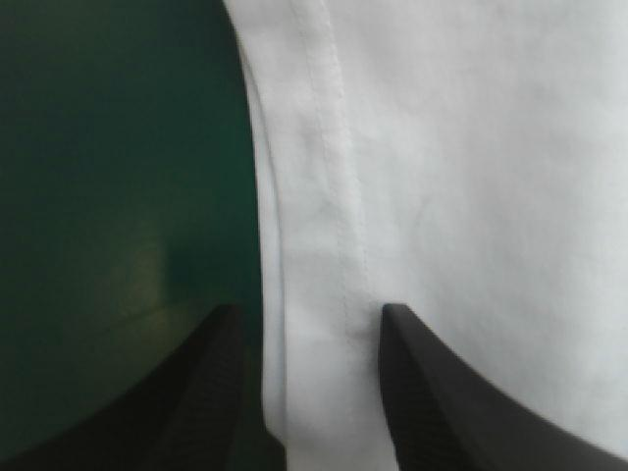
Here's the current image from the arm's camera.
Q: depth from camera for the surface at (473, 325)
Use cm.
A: 12.7 centimetres
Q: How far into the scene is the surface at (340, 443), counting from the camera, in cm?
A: 13.3 centimetres
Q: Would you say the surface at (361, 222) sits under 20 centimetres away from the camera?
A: yes
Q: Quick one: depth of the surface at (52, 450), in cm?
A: 6.2 centimetres
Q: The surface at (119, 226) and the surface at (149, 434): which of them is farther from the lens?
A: the surface at (119, 226)
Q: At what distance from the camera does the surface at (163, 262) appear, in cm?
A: 13.4 centimetres
